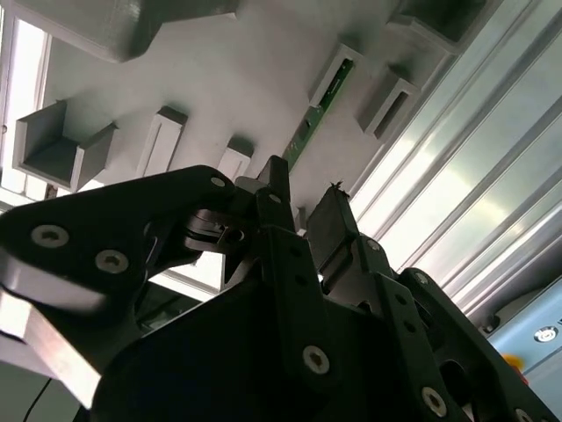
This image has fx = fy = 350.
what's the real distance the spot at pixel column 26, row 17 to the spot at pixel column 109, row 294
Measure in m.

Approximately 0.06 m

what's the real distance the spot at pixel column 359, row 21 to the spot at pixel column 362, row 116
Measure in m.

Approximately 0.05 m

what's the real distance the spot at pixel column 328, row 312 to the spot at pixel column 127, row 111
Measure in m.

Approximately 0.20 m

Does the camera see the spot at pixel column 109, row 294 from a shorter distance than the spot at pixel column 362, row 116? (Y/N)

Y

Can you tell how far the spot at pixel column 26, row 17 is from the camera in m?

Approximately 0.07 m

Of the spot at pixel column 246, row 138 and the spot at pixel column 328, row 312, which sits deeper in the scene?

The spot at pixel column 246, row 138

